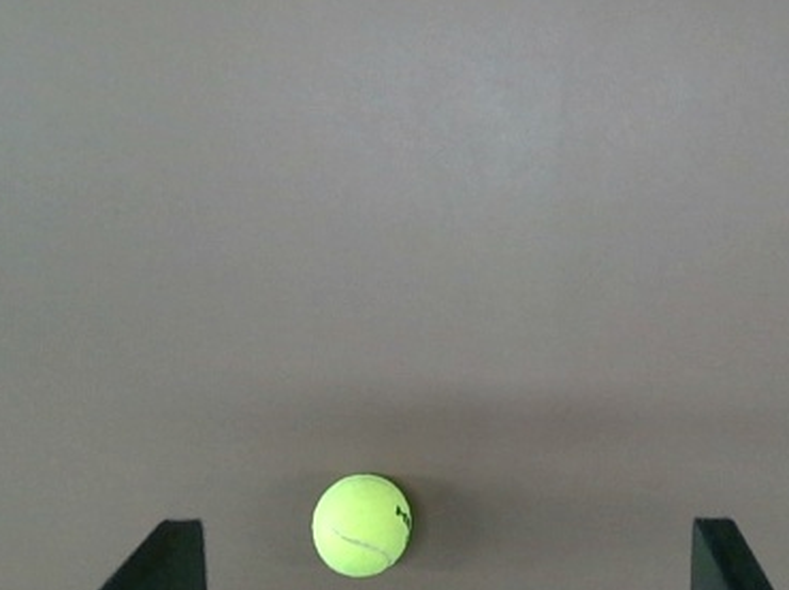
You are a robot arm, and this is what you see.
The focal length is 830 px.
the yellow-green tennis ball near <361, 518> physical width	0.061 m.
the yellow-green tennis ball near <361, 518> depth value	0.526 m.
